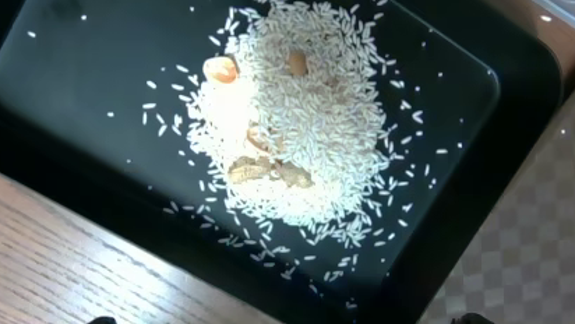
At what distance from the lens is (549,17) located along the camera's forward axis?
0.262 meters

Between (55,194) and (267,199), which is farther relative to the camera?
(267,199)

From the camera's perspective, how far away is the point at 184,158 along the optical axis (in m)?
0.251

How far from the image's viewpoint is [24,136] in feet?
0.795

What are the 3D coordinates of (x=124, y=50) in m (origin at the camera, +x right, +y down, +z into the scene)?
(-0.086, -0.059, 0.241)

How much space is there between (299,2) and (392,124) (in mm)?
85

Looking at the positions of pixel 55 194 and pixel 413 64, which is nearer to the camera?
pixel 55 194

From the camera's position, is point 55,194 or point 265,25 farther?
point 265,25

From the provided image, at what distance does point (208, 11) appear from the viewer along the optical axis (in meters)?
0.243

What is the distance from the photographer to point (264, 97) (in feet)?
0.811

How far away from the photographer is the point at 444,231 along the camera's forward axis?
25.7 cm

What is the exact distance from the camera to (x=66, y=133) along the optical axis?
0.801 feet

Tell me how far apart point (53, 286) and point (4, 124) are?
9.5cm

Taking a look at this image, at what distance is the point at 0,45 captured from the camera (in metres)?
0.235

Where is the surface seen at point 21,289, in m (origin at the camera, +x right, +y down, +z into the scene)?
(-0.153, 0.074, 0.255)

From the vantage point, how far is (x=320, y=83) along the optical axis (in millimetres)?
249

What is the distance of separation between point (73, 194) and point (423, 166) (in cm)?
19.3

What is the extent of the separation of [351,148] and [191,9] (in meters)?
0.114

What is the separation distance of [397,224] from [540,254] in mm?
96

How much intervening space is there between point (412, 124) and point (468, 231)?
2.61 inches

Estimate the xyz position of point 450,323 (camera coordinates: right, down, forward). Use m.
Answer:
(0.102, 0.101, 0.280)
